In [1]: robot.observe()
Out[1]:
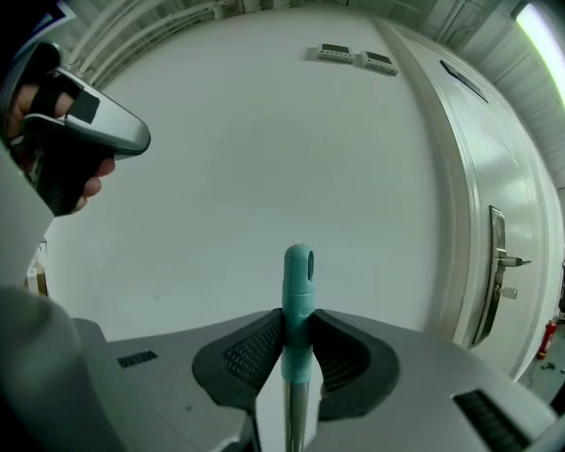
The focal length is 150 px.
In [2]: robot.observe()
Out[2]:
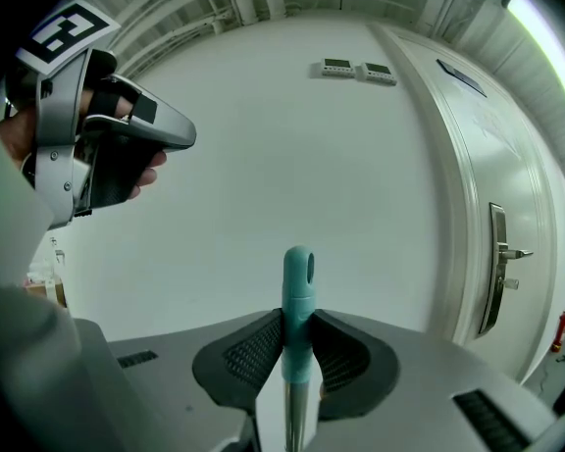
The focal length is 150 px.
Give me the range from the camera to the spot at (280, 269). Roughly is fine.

23 cm

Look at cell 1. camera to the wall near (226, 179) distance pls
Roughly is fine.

21 cm

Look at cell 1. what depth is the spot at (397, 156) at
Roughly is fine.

19 cm

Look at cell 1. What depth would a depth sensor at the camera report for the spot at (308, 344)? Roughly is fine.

9 cm

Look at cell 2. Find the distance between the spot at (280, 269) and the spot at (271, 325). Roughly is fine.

15 cm

